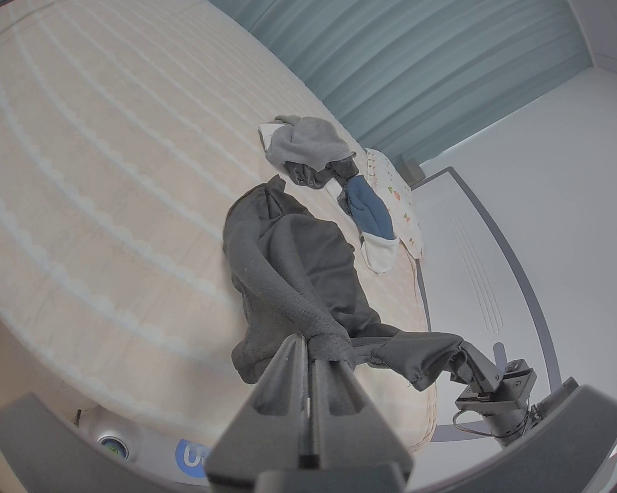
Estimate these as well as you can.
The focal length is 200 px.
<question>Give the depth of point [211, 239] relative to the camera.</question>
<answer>25.5 cm</answer>
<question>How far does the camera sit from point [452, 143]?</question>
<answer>129.0 cm</answer>
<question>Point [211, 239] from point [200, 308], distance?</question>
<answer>9.3 cm</answer>
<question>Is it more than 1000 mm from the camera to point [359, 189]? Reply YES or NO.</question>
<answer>NO</answer>
